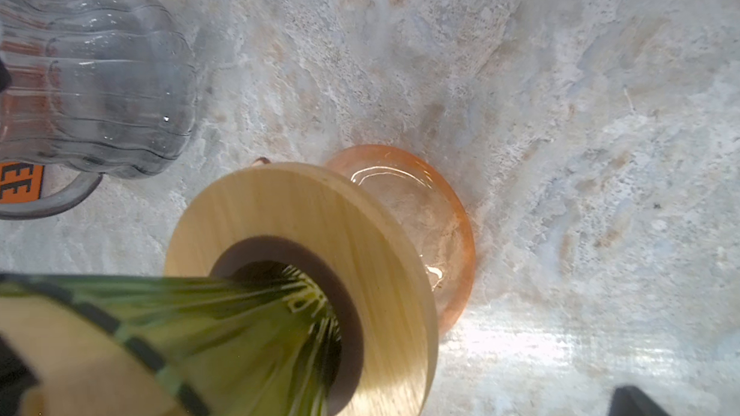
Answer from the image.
In the image, which direction should the wooden collar be nudged to increase its distance from the orange carafe, left or right?
a) right
b) left
b) left
A lid slides in horizontally and hides the wooden collar only after hiding the orange carafe. From which side of the image does it enter: right or left?
a) left
b) right
b) right
Compared with the wooden collar, does the orange carafe need the focus ring turned more toward minimum focus?
a) no
b) yes
a) no
